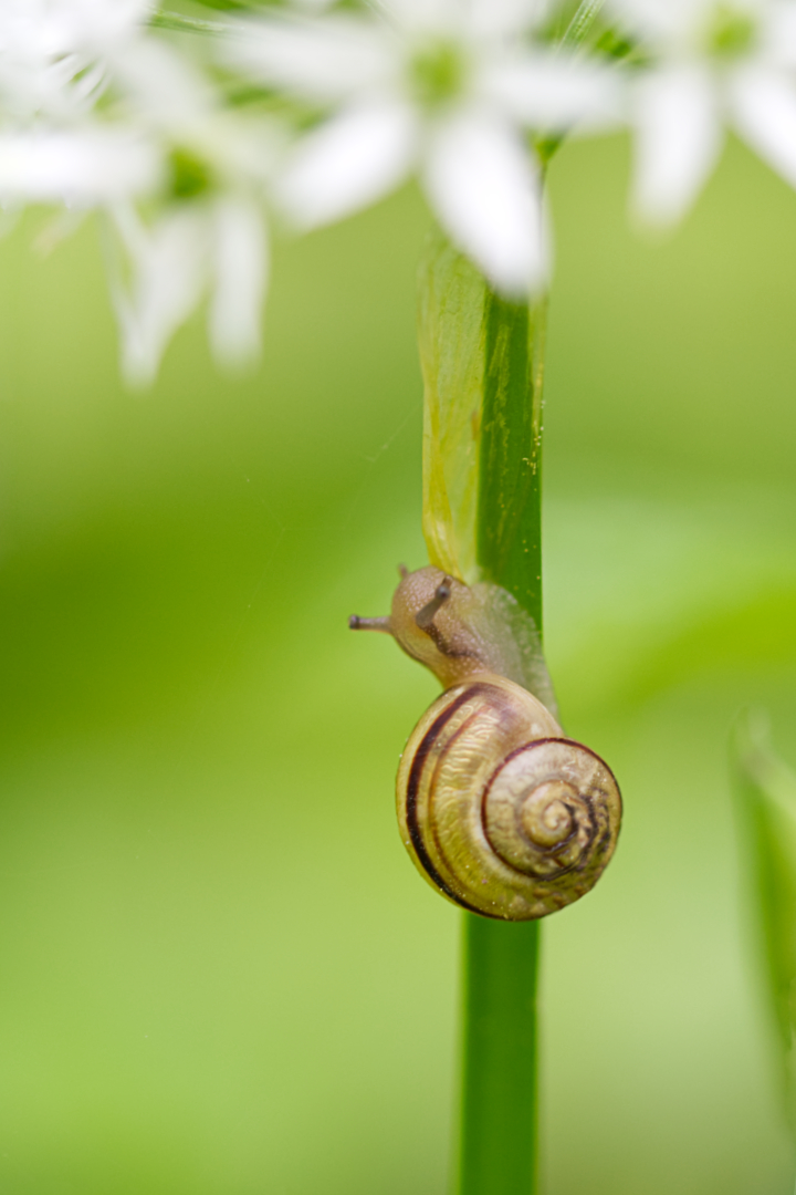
the dried leaf sheath width across (cm) ... 0.4
length of the flower petal at [490, 198] (cm) ... 1.1
object length the dried leaf sheath (cm) ... 2.8
camera proximity the flower petal at [490, 198] vs the dried leaf sheath ... flower petal
